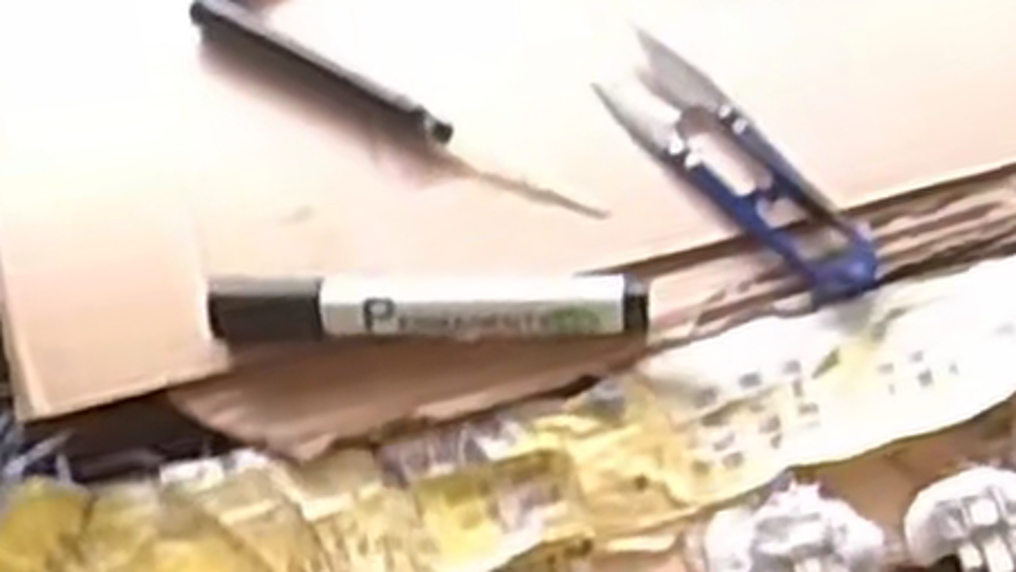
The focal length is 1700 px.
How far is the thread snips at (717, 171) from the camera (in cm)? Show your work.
Edges: (635, 66), (874, 289)
True size across the view: about 10.4 cm
Apparent size = sqrt((874 - 635)^2 + (289 - 66)^2) = 327 px
Depth = focal length * true size / apparent size = 1700 * 10.4 / 327 = 54.1 cm
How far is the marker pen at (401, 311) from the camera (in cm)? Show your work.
Edges: (208, 311), (648, 311)
True size across the view: about 13.4 cm
Apparent size = 648 - 208 = 440 px
Depth = focal length * true size / apparent size = 1700 * 13.4 / 440 = 51.8 cm
